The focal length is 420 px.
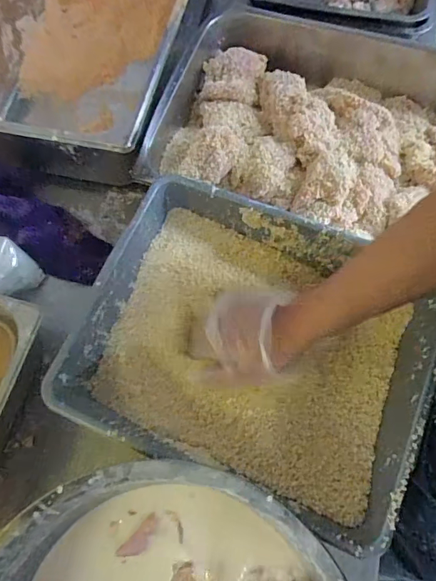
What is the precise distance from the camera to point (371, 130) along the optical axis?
0.57 m

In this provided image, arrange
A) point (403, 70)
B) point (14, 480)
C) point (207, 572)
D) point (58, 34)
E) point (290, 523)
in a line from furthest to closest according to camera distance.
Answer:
point (58, 34) > point (403, 70) > point (14, 480) > point (207, 572) > point (290, 523)

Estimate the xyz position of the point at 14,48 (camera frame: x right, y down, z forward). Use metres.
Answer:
(-0.325, -0.387, 0.676)

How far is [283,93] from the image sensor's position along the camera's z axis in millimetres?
582

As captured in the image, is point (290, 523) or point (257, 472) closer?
point (290, 523)

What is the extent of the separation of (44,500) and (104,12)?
762 millimetres

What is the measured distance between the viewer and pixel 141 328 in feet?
1.71

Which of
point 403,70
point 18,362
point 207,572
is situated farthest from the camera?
point 403,70

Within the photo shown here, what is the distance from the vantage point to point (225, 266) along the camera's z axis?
536 millimetres

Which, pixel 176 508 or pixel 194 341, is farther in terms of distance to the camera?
pixel 194 341

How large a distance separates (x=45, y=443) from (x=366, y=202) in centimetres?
52.1

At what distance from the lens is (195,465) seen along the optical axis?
0.39m

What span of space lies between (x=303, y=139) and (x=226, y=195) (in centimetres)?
15.1

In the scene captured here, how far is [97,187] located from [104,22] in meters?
0.33

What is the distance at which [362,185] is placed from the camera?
21.78 inches

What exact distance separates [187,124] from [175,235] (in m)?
0.20

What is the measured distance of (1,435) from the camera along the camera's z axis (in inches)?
20.40

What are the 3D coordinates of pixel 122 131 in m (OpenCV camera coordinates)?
(-0.156, -0.261, 0.690)

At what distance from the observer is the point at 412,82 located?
0.62 m

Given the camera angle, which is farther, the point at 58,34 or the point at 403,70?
the point at 58,34

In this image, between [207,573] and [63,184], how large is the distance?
0.55 meters

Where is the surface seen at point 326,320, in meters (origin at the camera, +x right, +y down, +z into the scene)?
(0.108, 0.030, 0.413)

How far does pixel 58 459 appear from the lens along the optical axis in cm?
54.8
